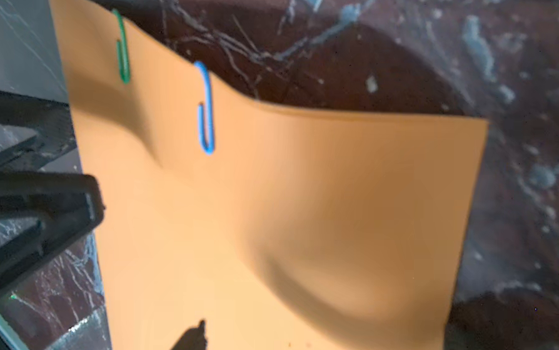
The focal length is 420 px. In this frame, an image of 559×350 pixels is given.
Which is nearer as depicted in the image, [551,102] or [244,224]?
[551,102]

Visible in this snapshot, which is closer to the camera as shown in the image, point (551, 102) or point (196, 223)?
point (551, 102)

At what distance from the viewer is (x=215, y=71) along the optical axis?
0.11m

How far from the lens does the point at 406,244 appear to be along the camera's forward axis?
0.09m

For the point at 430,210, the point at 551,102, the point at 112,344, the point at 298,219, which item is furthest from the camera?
the point at 112,344

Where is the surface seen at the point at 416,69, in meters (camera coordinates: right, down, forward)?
(0.027, -0.019, 0.079)

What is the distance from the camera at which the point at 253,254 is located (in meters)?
0.13

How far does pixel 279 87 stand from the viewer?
4.04 inches

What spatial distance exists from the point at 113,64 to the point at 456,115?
0.11m

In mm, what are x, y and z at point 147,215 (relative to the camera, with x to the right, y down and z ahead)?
(-46, 12, 159)

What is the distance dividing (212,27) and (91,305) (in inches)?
6.71

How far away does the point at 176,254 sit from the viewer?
15.6cm

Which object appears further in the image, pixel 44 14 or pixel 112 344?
pixel 112 344

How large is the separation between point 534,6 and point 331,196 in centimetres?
5.7

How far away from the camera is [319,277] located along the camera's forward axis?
11.3 cm

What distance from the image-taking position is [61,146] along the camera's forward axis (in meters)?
0.17

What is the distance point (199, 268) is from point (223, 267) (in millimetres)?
14

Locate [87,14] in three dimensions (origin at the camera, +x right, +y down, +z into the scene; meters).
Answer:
(-0.061, -0.048, 0.137)

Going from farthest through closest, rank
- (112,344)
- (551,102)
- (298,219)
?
(112,344), (298,219), (551,102)

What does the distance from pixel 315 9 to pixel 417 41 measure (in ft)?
0.08

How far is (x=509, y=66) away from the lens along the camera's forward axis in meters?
0.07

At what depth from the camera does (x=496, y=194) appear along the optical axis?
7.9cm

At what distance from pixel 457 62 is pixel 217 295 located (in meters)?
0.11
